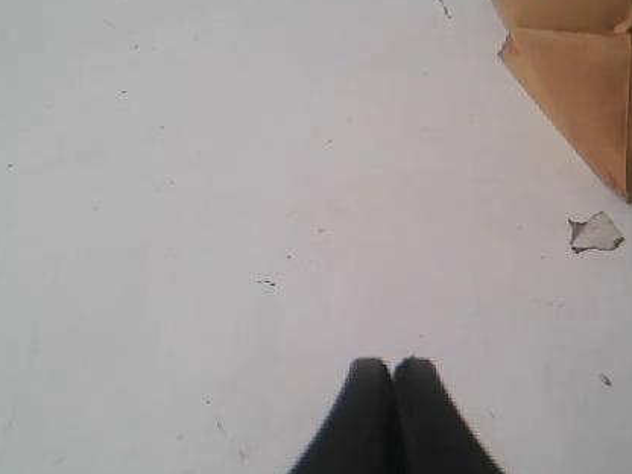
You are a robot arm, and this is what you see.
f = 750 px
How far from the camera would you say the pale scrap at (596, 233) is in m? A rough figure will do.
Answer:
Close to 0.29 m.
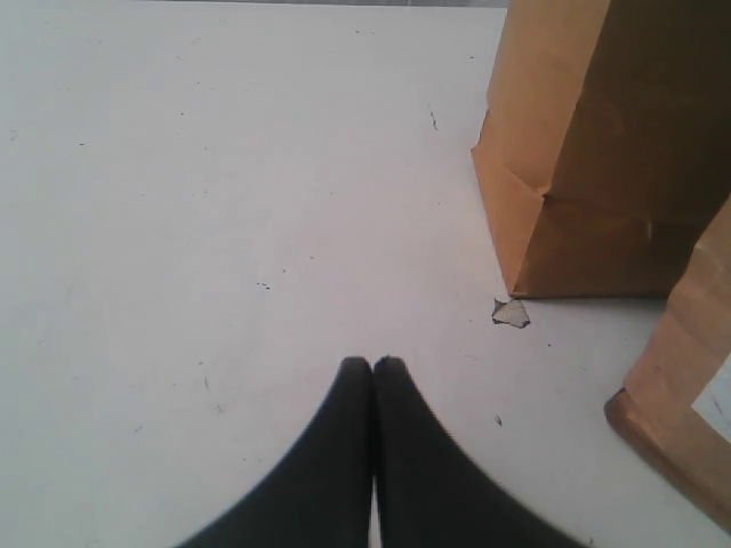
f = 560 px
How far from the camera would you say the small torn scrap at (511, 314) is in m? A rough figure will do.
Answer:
Close to 0.31 m.
